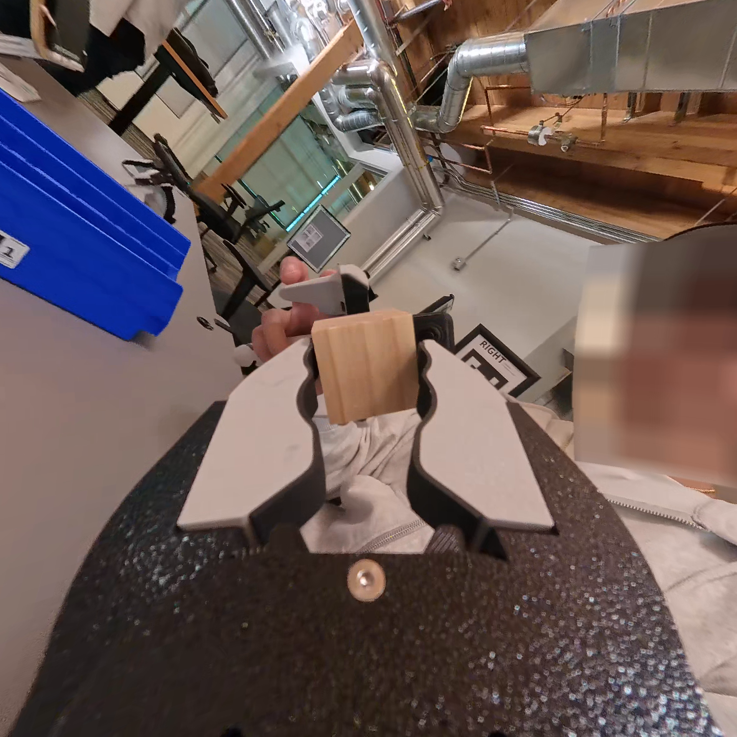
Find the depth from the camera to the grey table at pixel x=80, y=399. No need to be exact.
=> About 277mm from the camera.
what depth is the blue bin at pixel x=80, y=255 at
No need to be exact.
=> I'd estimate 307mm.
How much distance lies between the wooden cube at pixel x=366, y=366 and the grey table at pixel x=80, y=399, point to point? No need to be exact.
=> Somewhere around 303mm.
